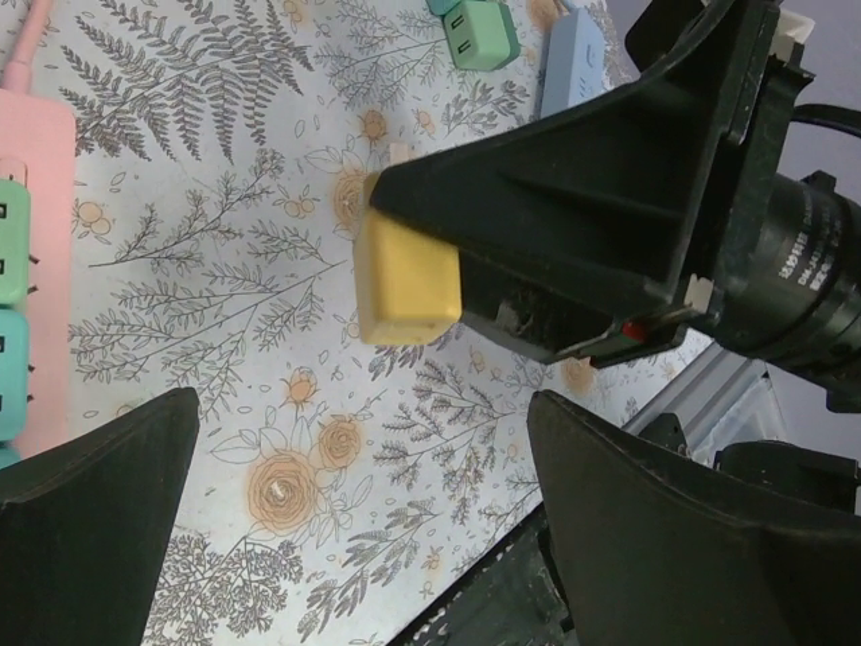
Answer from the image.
If a tool must reach the yellow plug from the side not facing the pink power strip, is that right or left, from the camera's view? Answer: right
Counting objects from the left edge of the photo, would the pink power strip be counted before the yellow plug? Answer: yes
